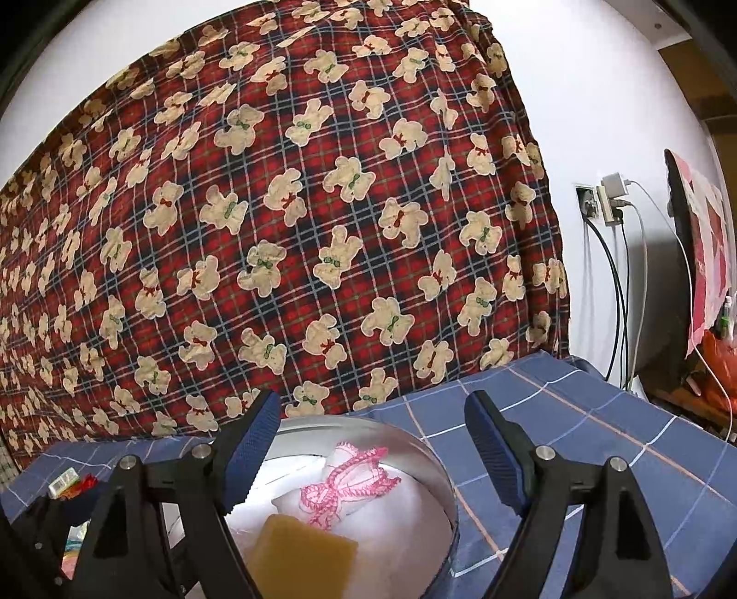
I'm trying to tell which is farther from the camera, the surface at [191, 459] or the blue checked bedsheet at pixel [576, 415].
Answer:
blue checked bedsheet at pixel [576, 415]
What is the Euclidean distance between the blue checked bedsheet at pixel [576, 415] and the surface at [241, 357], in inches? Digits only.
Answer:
17.8
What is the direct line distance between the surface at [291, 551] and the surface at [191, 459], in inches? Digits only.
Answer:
4.4
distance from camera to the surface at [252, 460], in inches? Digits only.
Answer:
3.3
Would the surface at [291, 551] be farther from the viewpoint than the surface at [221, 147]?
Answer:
no
